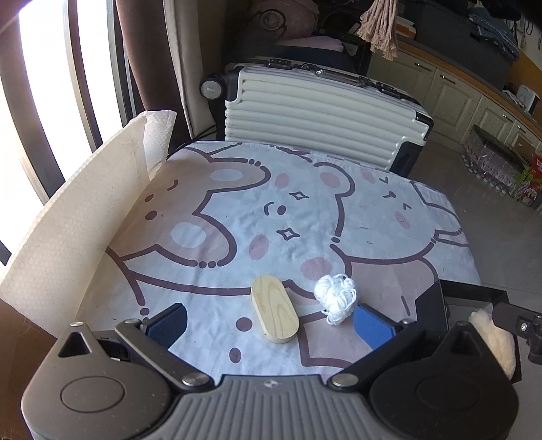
Q: Judging by the image, how wide do you think the pale wooden oval block is?
A: The breadth of the pale wooden oval block is about 4.6 centimetres.
Q: Depth of the white ribbed suitcase from the viewer?
A: The white ribbed suitcase has a depth from the camera of 48.2 centimetres.
